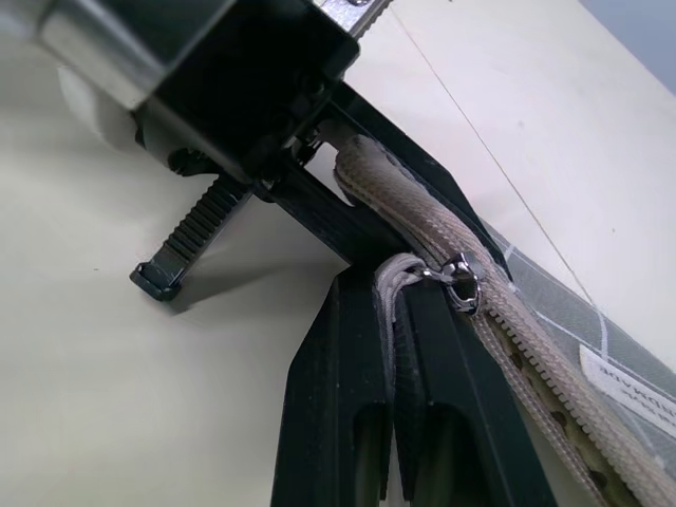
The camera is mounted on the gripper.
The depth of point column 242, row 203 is 0.126 meters.
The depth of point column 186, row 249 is 0.120 meters.
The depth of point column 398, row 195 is 0.087 meters.
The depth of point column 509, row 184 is 0.260 meters.
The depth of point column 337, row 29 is 0.072 meters.
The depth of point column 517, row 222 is 0.241 meters.
